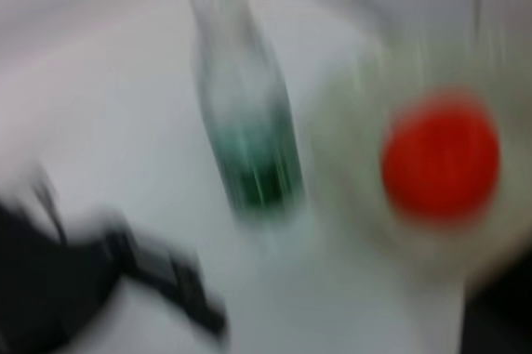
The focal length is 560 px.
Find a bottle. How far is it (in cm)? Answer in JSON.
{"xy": [242, 90], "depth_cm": 34.1}
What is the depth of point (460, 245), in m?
0.39
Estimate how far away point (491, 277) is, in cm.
25.4
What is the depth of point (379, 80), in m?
0.48
